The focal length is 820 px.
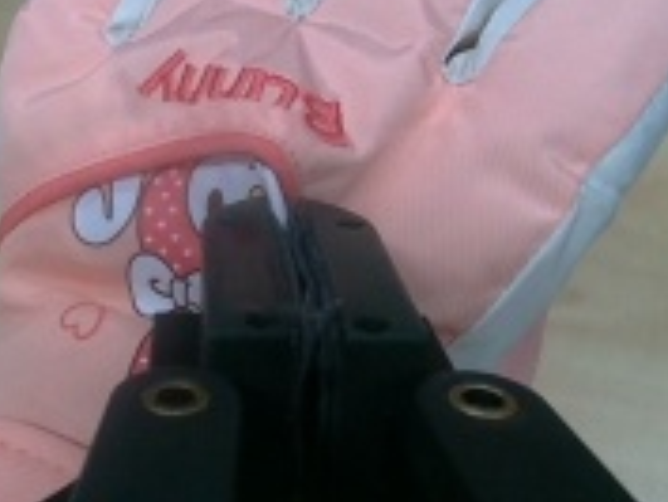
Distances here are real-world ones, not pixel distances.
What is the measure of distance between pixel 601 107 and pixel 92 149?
70 mm

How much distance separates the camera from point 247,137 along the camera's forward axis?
0.112 metres

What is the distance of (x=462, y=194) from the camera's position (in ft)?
0.369

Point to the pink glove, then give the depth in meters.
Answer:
(345, 103), 0.115 meters

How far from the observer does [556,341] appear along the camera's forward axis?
30.5 cm

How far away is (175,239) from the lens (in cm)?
11.1

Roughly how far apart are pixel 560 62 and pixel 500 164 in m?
0.016

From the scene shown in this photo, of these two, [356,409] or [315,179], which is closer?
[356,409]

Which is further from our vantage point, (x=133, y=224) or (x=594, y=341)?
(x=594, y=341)

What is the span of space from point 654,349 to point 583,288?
0.031m

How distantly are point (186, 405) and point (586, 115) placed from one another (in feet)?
0.228

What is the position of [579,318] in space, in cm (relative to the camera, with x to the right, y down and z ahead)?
(8.5, 2.4, 31.1)

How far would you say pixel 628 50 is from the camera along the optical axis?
116 millimetres

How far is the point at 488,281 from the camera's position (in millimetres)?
113

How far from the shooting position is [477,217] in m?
0.112

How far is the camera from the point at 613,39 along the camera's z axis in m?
0.116

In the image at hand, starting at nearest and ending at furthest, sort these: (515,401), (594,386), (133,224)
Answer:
(515,401) → (133,224) → (594,386)

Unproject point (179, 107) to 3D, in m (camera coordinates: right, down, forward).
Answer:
(-0.022, -0.020, 0.115)
